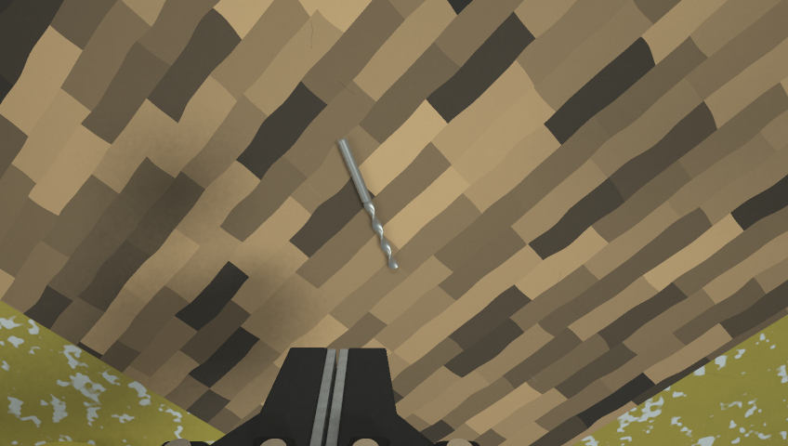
**Question:** How far are you from the drill bit located at (365, 197)? Measure from the fingertips. Measure in metres. Tell me briefly.
**Answer:** 0.117 m from the fingertips.

**Question:** on the wrist cam picture how far up or down is point (293, 65) from where the fingers aim
Measure in metres. Tell me briefly.
**Answer:** You need 0.059 m up.

**Question:** Does point (293, 65) lie on the left-hand or right-hand side of the gripper? Tell me briefly.
**Answer:** Pretty sure it's left.

**Question:** Question for the scene: gripper goes 0.2 m ahead in its facing direction — is point (618, 18) still beyond it?
**Answer:** No

**Question:** Relative to my gripper, is point (618, 18) on the left or the right? Tell me briefly.
**Answer:** Right, I think.

**Question:** Using the camera on the wrist, should the hand be nudged up or down to point right at point (618, 18)? Tell me briefly.
**Answer:** It has to go up to point at point (618, 18).

